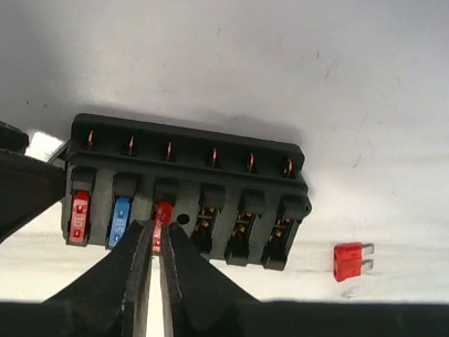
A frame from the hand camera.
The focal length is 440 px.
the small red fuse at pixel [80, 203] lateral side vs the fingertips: Left.
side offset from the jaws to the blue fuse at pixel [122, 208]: 8 millimetres to the left.
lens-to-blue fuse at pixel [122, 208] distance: 145 millimetres.
